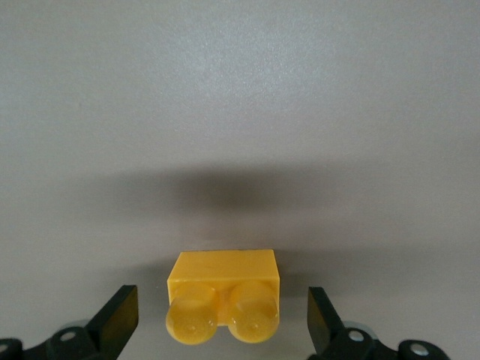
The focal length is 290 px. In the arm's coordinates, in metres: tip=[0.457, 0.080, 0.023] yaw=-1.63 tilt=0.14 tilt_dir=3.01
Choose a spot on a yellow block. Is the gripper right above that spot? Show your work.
Yellow block: pixel (220, 288)
Going straight down, the gripper lands at: (224, 293)
Gap right in the picture: about -0.001 m
Gap up in the picture: about 0.006 m
Picture right, in the arm's axes = (cos(yaw), sin(yaw)) = (cos(-1.63), sin(-1.63)) = (-0.059, -0.998)
Picture up, in the arm's axes = (-sin(yaw), cos(yaw)) = (0.998, -0.059)
Move = gap right * picture right + gap up * picture up = -0.001 * (-0.059, -0.998) + 0.006 * (0.998, -0.059) = (0.006, 0.001) m
New position = tip + move = (0.457, 0.080) + (0.006, 0.001) = (0.463, 0.081) m
Length of the move = sqrt(0.006^2 + 0.001^2) = 0.006 m
Lined up (within 0.02 m)? 0.006 < 0.02, so yes
